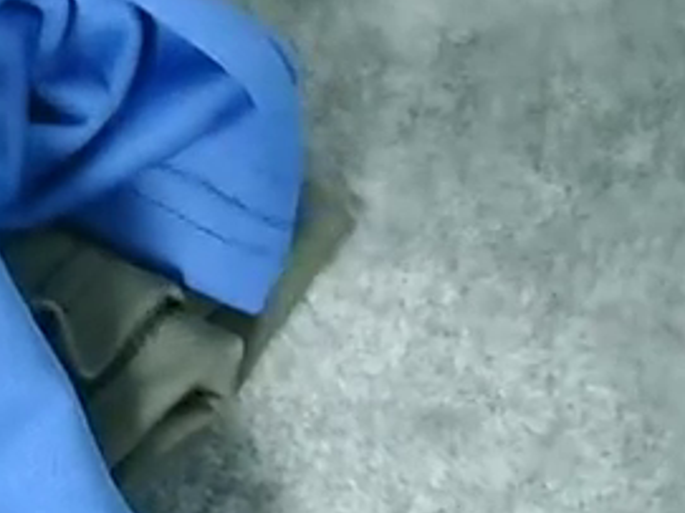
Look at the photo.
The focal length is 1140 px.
Input: Not the pixel distance, the real one: how far is the spot at (441, 223) from the spot at (602, 3)? I need it in m. Leave out the unit.
Output: 0.051
Input: Is the spot at (602, 3) nearer to the point the photo was taken from than the spot at (74, 203)?
Output: No.
Input: Give me the range from the camera to the spot at (441, 223). I need it in m. Leave out the unit.
Output: 0.236
Input: Please tell me the depth of the spot at (261, 120) as seen from the camera. I need it in m. Leave out the unit.
Output: 0.189
